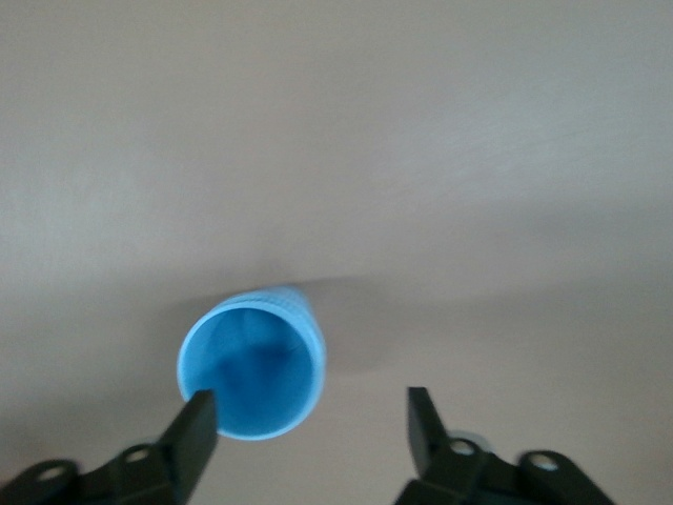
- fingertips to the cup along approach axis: 174 millimeters
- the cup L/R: left
